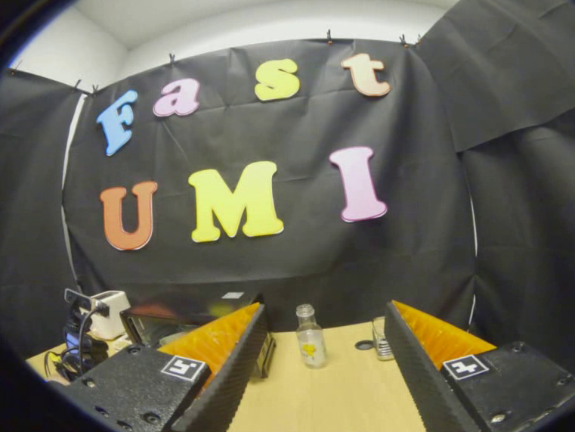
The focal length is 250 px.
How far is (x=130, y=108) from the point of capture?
0.879m

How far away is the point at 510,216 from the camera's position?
54.1cm

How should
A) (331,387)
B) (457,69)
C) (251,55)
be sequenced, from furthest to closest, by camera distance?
(251,55), (457,69), (331,387)

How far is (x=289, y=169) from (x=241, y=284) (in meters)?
0.511

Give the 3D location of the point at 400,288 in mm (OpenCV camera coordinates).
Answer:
(413, 313, 799)

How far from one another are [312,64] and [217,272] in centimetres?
106.3

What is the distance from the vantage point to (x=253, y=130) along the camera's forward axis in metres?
0.881

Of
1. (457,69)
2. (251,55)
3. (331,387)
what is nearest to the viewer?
(331,387)

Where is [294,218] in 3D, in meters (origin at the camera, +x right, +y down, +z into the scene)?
(0.024, 0.009, 0.855)

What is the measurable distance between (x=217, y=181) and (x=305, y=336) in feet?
2.209

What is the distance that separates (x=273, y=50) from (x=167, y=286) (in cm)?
125.6

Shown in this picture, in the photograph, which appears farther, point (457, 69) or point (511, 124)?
point (457, 69)

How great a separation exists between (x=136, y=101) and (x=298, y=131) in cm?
84.7

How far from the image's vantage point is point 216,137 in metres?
0.897

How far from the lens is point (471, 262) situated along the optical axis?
2.507 ft

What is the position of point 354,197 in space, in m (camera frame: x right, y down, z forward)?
(0.238, -0.077, 0.837)

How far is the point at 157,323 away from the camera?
499mm

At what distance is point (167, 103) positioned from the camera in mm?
902

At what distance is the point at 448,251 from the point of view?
0.778m

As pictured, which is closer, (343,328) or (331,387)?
(331,387)

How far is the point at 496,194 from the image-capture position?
1.963ft

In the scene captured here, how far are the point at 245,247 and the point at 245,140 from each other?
17.72 inches

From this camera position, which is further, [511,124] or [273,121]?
[273,121]
